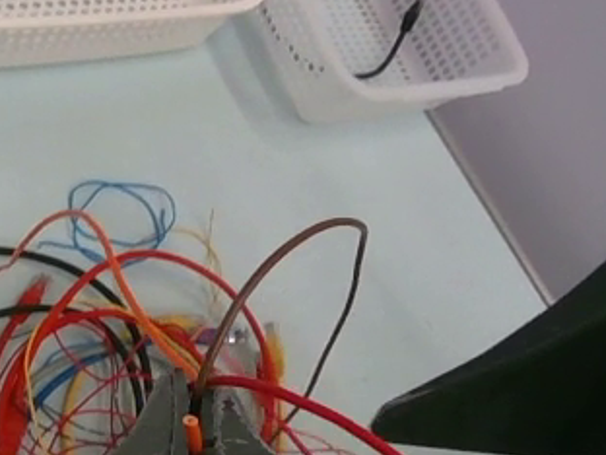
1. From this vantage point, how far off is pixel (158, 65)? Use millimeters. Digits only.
689
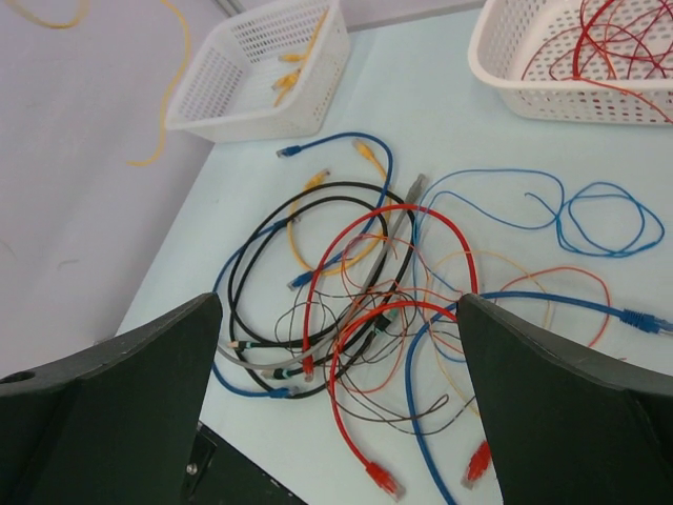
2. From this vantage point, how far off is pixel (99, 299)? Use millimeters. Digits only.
782
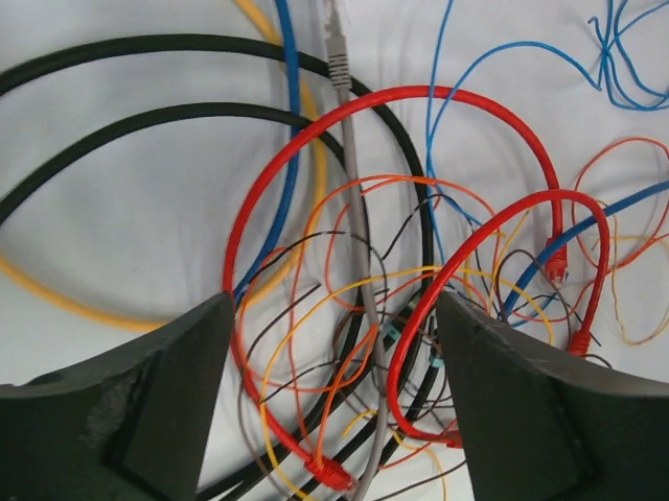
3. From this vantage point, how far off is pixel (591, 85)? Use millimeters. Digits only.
262
